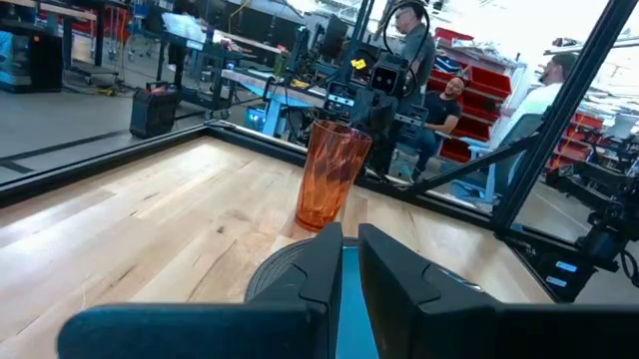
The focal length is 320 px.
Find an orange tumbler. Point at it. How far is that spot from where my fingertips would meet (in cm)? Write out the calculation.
Where the fingertips would meet: at (351, 238), depth ≈ 11.0 cm
Orange tumbler: at (340, 145), depth ≈ 46.4 cm
Forward = object depth - fingertip depth = 46.4 - 11.0 = 35.4 cm
Right of the fingertips ≈ 1.7 cm
Down from the fingertips ≈ -7.3 cm
Straight-line distance = √(forward² + right² + down²) = √(35.4² + 1.7² + (-7.3)²) = 36.2 cm
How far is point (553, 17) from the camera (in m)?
3.85
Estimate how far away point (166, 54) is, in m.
3.78
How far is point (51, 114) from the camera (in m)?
2.70
